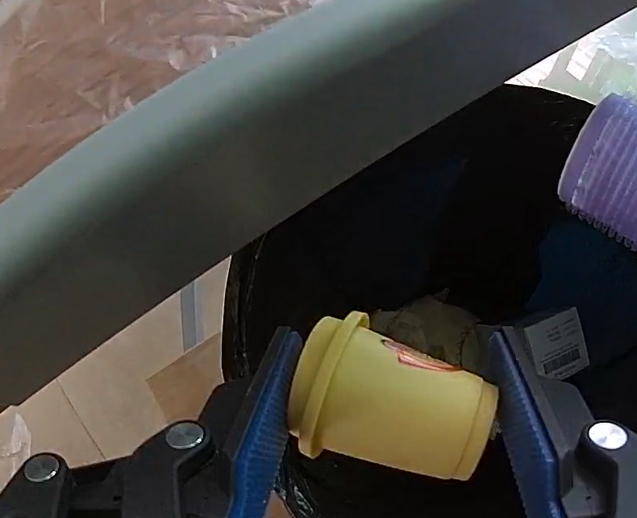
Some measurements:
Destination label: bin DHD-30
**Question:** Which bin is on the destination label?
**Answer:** The destination label says bin DHD-30.

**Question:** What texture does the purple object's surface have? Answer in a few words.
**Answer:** Ridged, with raised lines

**Question:** Work out how far pixel (33, 34) is from the camera's viewpoint.
**Answer:** Approx. 9.9 centimetres.

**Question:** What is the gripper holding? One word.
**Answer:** Container

**Question:** What's the camera's distance to pixel (158, 240)?
**Answer:** Approx. 7.4 centimetres.

**Question:** Determine the distance from the spot at (389, 409) to pixel (320, 165).
**Answer:** Approx. 4.9 centimetres.

**Question:** For this image, determine the depth of pixel (378, 1).
**Answer:** Approx. 6.7 centimetres.

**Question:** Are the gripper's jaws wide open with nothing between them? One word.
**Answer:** No

